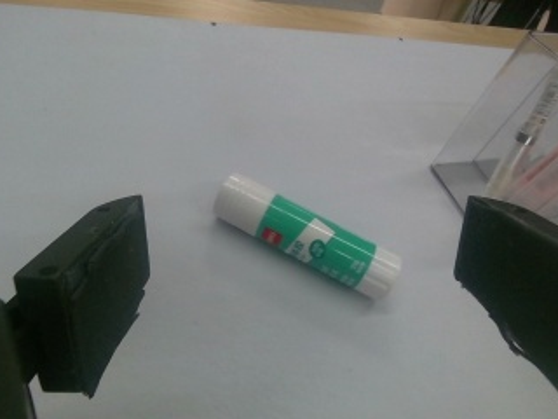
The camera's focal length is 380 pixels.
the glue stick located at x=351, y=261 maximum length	9.6 cm
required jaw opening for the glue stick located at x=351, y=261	2.4 cm
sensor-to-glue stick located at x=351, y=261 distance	18.3 cm
